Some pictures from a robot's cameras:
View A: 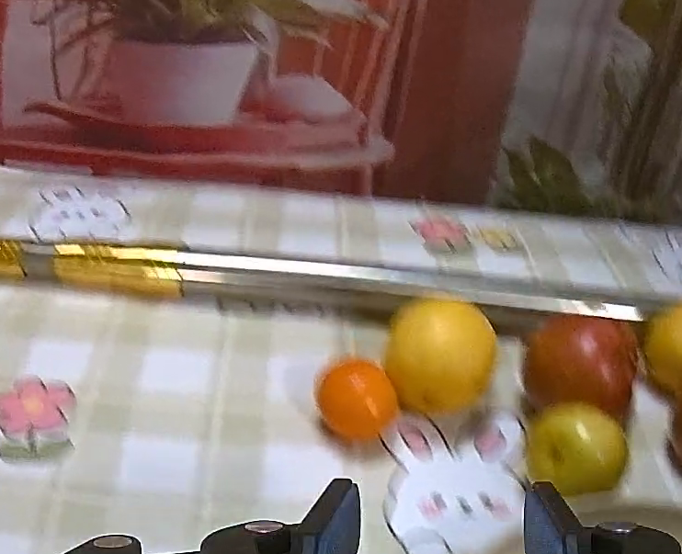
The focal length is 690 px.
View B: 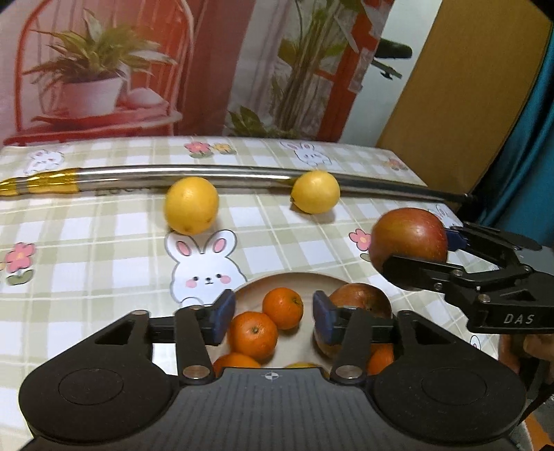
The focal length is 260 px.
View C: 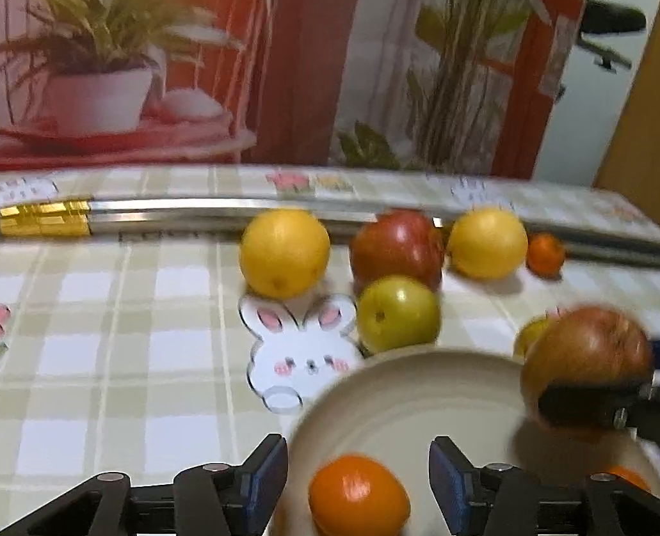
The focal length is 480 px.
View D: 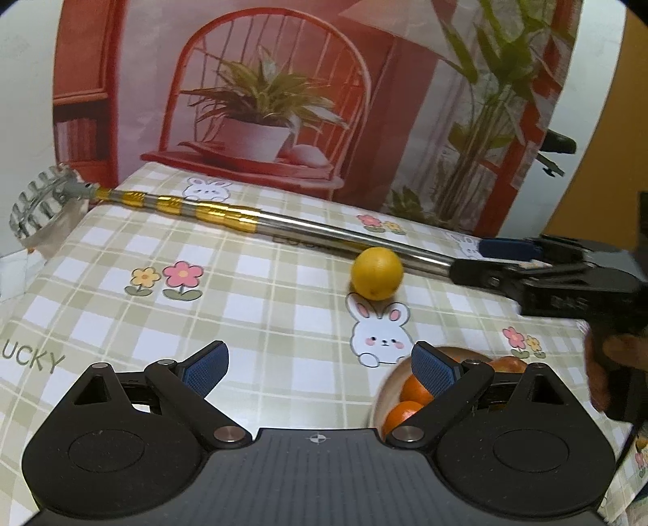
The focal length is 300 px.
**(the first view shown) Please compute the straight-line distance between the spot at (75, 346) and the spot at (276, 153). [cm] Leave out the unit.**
37.1

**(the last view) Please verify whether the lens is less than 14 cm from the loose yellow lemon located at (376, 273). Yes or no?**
No

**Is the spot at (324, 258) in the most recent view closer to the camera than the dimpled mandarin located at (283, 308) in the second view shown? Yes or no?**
No

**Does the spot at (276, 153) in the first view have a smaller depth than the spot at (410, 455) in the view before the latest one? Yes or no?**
No

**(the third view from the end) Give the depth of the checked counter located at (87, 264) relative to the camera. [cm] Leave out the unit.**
18.6

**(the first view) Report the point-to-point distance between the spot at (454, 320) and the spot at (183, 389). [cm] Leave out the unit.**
13.2

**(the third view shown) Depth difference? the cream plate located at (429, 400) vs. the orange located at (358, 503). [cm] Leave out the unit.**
7.4

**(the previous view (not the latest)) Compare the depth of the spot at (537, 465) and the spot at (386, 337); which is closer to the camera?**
spot at (537, 465)

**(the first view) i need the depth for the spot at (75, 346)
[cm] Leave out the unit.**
33.3

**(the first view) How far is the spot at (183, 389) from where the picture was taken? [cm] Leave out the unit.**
31.6

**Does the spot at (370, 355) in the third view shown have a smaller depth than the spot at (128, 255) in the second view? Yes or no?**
No

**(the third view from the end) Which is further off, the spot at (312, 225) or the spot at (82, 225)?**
spot at (312, 225)

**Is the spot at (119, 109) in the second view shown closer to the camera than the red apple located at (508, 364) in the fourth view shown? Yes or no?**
No

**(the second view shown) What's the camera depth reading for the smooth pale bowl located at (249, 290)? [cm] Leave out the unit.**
19.5

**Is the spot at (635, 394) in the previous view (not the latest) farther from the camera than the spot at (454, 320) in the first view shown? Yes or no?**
No

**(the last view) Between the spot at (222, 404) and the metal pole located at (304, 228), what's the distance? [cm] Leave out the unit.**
22.0

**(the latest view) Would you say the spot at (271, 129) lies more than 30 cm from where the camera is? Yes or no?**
Yes

